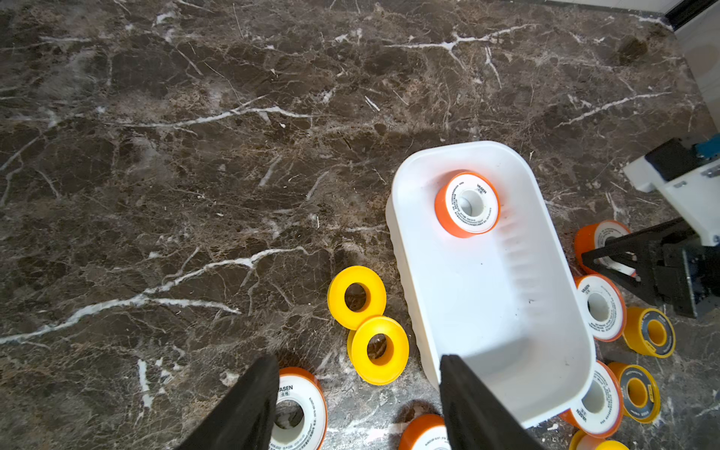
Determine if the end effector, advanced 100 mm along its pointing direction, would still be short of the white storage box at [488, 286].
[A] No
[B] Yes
[B]
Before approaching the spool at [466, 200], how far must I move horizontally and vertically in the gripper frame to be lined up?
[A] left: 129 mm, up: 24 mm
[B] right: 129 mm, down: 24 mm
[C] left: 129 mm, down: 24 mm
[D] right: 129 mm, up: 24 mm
[B]
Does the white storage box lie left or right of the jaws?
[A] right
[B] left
[A]
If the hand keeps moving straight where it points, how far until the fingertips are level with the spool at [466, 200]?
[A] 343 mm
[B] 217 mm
[B]
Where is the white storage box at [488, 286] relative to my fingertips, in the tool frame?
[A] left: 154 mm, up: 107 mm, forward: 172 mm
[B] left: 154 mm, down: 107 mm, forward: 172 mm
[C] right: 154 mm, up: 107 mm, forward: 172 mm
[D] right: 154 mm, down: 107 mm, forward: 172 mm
[D]
